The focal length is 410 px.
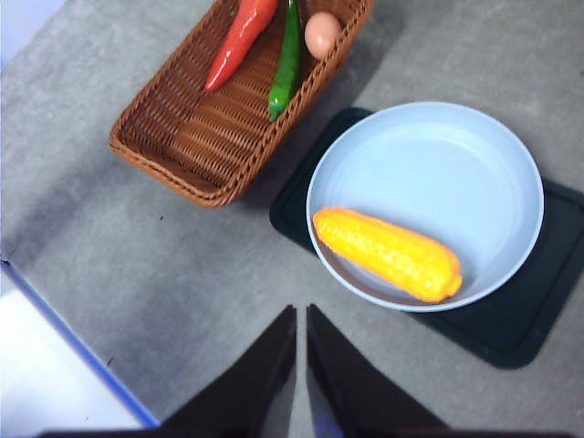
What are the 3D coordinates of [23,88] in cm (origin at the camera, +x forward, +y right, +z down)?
(66.0, -44.2, -20.7)

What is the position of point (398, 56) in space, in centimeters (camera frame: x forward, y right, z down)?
(47.2, 11.3, -18.5)

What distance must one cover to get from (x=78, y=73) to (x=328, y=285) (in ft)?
1.728

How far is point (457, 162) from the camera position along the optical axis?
390 mm

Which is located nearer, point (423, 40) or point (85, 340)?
point (85, 340)

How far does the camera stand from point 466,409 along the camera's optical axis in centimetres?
31.5

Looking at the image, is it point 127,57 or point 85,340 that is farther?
point 127,57

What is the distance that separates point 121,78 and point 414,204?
1.522ft

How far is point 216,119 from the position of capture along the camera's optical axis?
0.495 m

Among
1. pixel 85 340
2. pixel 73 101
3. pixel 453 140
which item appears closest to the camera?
pixel 453 140

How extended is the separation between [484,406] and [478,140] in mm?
228

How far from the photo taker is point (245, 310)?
1.309 ft

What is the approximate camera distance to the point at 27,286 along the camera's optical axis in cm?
48.9

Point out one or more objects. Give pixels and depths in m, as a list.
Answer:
- brown wicker basket [211,137]: 0.485 m
- green pepper [287,64]: 0.461 m
- orange-yellow corn [388,253]: 0.332 m
- pinkish egg [321,34]: 0.454 m
- red-orange carrot [239,41]: 0.489 m
- light-blue plate [438,164]: 0.395 m

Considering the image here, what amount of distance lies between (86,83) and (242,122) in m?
0.301

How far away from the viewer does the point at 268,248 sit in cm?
41.9

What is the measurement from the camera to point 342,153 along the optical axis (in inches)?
16.26

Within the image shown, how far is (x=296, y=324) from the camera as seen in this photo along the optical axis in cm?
10.8
